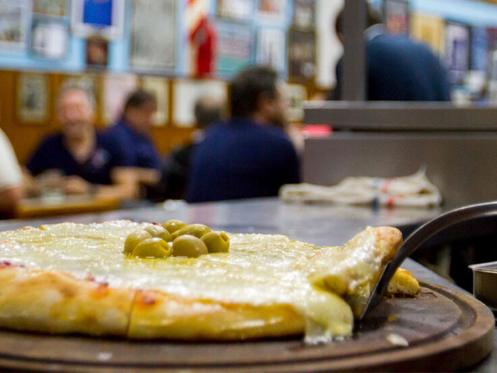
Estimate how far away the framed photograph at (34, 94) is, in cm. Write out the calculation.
Edge pixels: (33, 72), (32, 123)
Actual size ≈ 38.8 cm
Size in the image = √((33 - 32)² + (123 - 72)²) = 51 px
Focal length ≈ 770 px
Depth = focal length × actual size / size in the image = 770 × 38.8 / 51 = 585.8 cm
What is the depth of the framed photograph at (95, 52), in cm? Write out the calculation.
Edge pixels: (97, 35), (97, 69)
Actual size ≈ 28.0 cm
Size in the image = 69 - 35 = 34 px
Depth = focal length × actual size / size in the image = 770 × 28.0 / 34 = 634.1 cm
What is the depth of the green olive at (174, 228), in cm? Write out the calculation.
Edge pixels: (161, 225), (186, 223)
Actual size ≈ 3.6 cm
Size in the image = √((186 - 161)² + (225 - 223)²) = 25 px
Depth = focal length × actual size / size in the image = 770 × 3.6 / 25 = 110.9 cm
